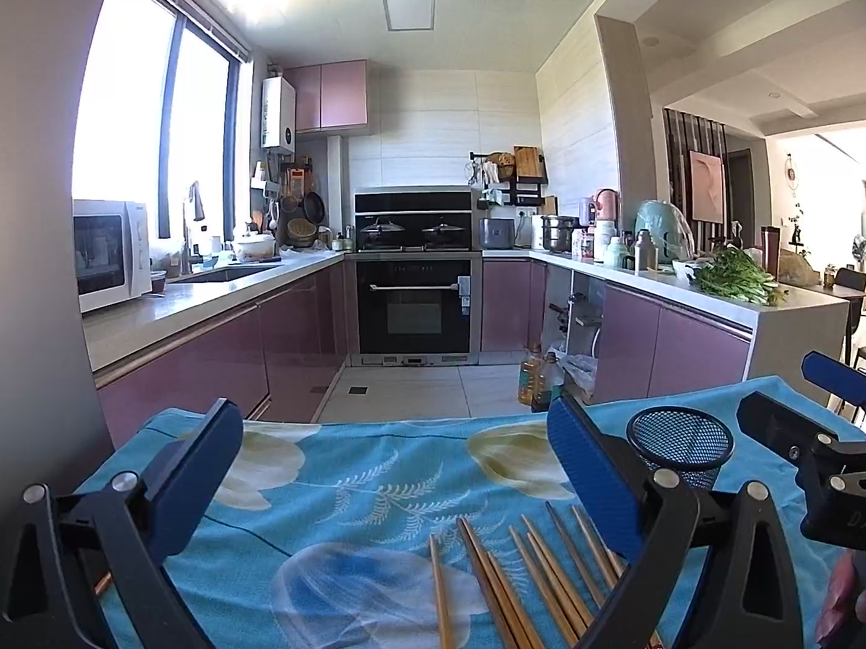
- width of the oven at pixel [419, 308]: 0.84 m
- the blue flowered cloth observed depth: 0.21 m
